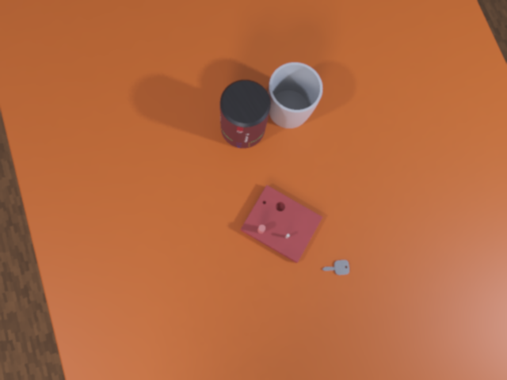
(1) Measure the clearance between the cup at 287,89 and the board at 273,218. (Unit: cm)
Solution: 10.4
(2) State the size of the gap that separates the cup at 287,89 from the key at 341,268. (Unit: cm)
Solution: 22.8
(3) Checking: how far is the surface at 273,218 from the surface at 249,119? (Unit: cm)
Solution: 16.6
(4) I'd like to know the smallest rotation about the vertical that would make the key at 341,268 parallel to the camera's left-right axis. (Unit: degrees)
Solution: 5
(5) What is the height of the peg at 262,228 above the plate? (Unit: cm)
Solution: 2.4
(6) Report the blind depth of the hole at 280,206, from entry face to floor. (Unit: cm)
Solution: 1.0
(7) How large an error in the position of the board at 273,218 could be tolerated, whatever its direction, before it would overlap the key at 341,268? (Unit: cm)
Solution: 4.0
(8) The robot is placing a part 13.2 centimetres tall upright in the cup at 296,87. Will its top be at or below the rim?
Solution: No
